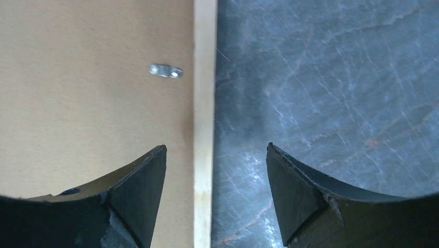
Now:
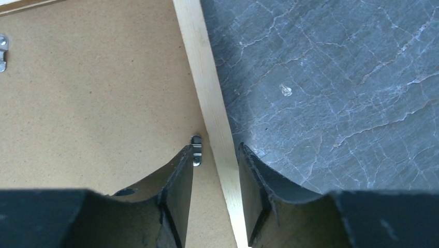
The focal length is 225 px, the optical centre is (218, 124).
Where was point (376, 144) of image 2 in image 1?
[362, 46]
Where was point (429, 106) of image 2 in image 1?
[416, 11]
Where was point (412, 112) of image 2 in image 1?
[400, 16]
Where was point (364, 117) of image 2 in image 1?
[355, 15]
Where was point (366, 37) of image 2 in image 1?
out of view
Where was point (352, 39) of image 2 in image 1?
out of view
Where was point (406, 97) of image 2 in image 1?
out of view
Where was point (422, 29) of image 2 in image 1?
out of view
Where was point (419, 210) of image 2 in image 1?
on the gripper
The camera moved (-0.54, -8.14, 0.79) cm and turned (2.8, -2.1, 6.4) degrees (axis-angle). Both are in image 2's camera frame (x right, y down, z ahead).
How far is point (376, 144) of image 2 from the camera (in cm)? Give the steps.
Match in image 1: (362, 46)
Lens distortion: small
With the camera's turn undone = (362, 46) rotated by (-2.8, 2.1, -6.4) degrees = (362, 40)
Parallax in y = 40 - 144 = -104 px
Pixels from centre = 40 - 124 = -84 px
Depth = (focal length * move down - pixels from centre * move ahead) / parallax = (225 * (-8.14) - (-84) * 0.79) / (-104) = (-1831.5 - (-66.36)) / (-104) = -1765.14 / (-104) = 17.0 cm
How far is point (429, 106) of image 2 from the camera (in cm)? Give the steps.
Match in image 1: (416, 11)
Lens distortion: small
With the camera's turn undone = (416, 11) rotated by (-2.8, 2.1, -6.4) degrees = (412, -1)
Parallax in y = -1 - 106 = -107 px
Pixels from centre = -1 - 124 = -125 px
Depth = (focal length * move down - pixels from centre * move ahead) / parallax = (225 * (-8.14) - (-125) * 0.79) / (-107) = (-1831.5 - (-98.75)) / (-107) = -1732.75 / (-107) = 16.2 cm
